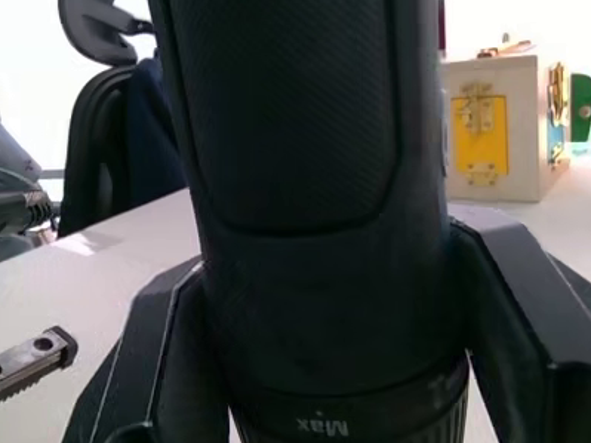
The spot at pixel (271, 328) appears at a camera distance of 7 centimeters.
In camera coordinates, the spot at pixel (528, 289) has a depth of 7 centimeters.
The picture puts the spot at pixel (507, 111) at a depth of 52 centimeters.
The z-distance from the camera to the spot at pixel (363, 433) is 8 centimeters.
